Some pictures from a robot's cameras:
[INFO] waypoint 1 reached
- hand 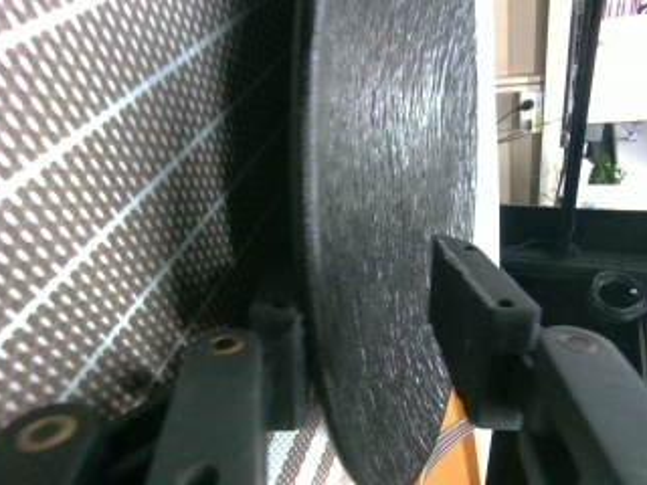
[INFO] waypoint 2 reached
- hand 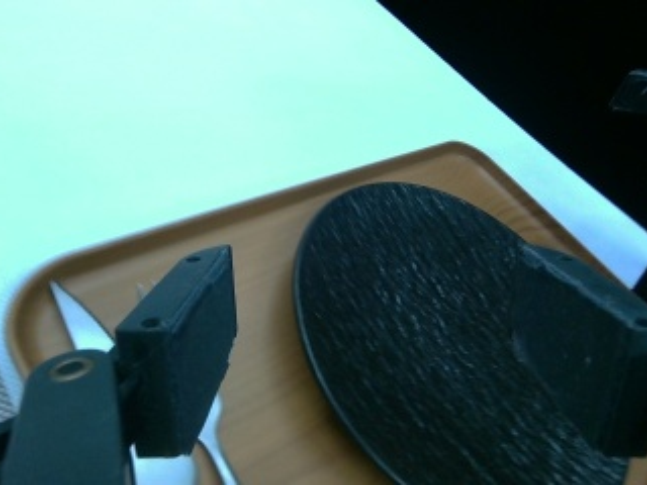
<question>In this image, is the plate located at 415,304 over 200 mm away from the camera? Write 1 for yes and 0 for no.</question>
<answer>1</answer>
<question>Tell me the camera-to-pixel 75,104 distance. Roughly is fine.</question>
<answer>267 mm</answer>
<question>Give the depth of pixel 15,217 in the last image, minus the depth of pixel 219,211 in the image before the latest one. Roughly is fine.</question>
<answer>120 mm</answer>
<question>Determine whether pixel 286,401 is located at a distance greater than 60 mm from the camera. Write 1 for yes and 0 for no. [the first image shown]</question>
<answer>1</answer>
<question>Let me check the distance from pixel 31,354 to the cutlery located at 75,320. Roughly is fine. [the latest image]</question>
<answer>20 mm</answer>
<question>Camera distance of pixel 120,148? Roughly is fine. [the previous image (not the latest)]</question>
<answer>65 mm</answer>
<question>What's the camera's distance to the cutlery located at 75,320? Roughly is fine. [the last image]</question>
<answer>182 mm</answer>
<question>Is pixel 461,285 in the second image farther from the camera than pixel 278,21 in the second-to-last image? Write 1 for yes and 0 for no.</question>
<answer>1</answer>
